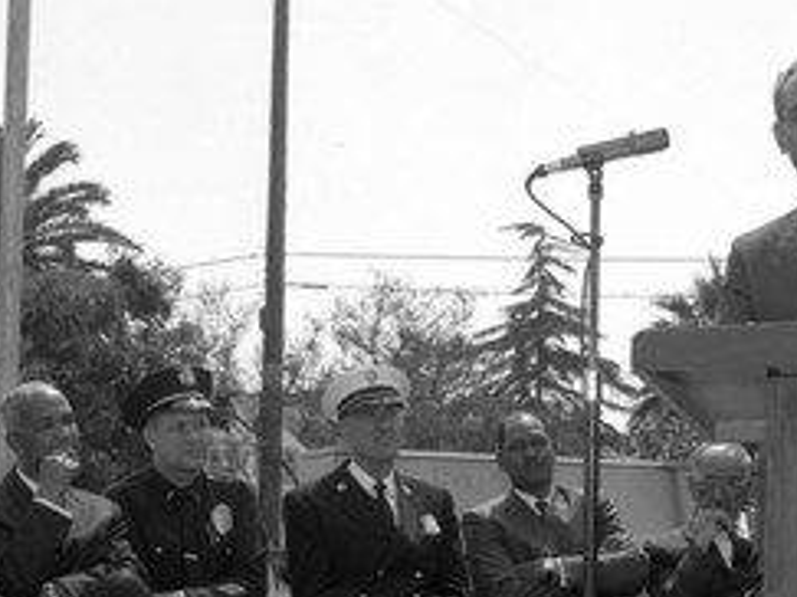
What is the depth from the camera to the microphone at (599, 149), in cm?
364.8
